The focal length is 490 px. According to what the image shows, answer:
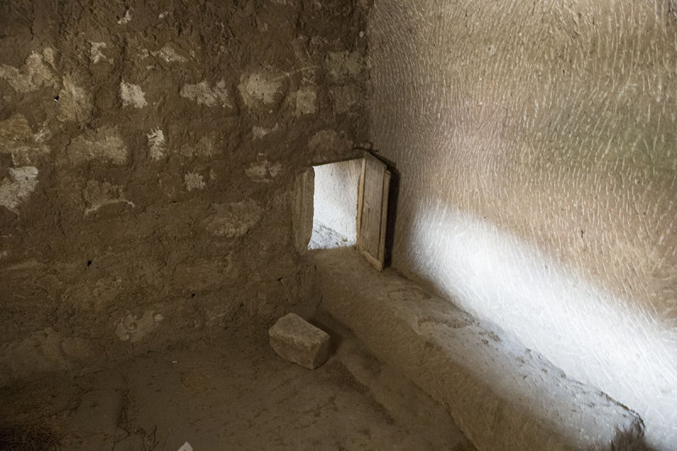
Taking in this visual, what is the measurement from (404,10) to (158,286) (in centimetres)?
224

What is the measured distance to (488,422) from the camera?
7.94ft

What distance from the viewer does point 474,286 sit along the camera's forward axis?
2.90m

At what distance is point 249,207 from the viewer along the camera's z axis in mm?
3164

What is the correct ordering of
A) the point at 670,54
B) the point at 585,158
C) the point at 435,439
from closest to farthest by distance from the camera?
the point at 670,54, the point at 585,158, the point at 435,439

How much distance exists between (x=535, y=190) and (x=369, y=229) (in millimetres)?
1348

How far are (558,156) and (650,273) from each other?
0.64 m

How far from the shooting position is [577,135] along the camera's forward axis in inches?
85.8

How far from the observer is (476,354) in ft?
8.70

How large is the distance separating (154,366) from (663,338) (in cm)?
274

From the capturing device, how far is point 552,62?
7.24 ft

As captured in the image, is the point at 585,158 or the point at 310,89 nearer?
the point at 585,158

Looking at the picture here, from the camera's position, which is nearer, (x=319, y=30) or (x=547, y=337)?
(x=547, y=337)

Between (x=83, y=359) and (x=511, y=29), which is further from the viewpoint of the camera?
(x=83, y=359)

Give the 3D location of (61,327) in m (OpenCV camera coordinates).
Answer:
(-1.60, 0.59, 2.81)

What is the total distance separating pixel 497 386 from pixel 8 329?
8.65 ft

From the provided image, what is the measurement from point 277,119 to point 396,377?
5.76ft

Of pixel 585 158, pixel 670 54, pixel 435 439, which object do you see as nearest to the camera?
pixel 670 54

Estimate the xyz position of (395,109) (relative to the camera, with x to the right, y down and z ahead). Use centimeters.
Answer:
(37, -76, 318)

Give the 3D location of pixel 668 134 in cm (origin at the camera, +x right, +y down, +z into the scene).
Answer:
(127, -35, 187)

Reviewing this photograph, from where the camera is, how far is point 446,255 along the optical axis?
10.0ft

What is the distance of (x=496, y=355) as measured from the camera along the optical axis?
2.63 meters

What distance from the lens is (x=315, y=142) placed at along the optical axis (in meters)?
3.23
